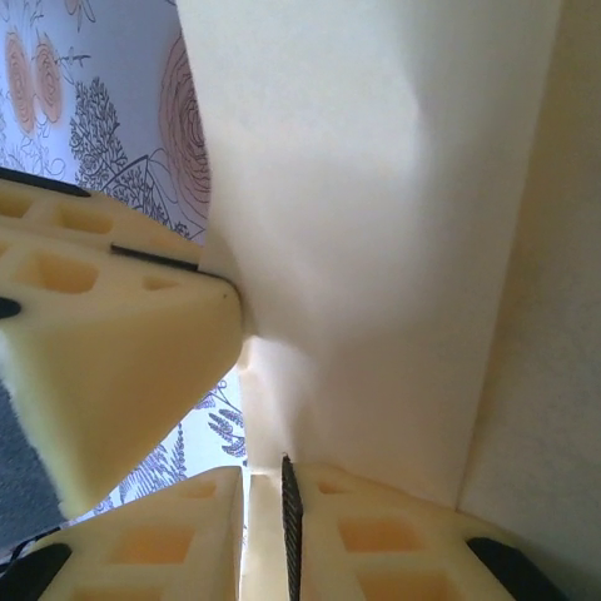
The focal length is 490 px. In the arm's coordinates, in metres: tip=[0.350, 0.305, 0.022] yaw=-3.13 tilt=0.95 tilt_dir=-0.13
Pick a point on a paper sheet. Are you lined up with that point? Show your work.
Paper sheet: at (371, 125)
Where the gripper would land if it went straight down: (288, 476)
Offset right in the image ~ 0.019 m
Offset up in the image ~ 0.065 m
Image right, in the arm's axes = (cos(yaw), sin(yaw)) = (cos(-3.13), sin(-3.13)) = (-1.000, -0.012)
Image up, in the arm's axes = (-sin(yaw), cos(yaw)) = (0.012, -1.000)
Move = offset right * image right + offset up * image up = 0.019 * (-1.000, -0.012) + 0.065 * (0.012, -1.000) = (-0.018, -0.065) m
New position = tip + move = (0.350, 0.305) + (-0.018, -0.065) = (0.332, 0.240) m
Distance to move = sqrt((-0.018)**2 + (-0.065)**2) = 0.067 m
Lined up (within 0.02 m)? 0.067 >= 0.02, so no
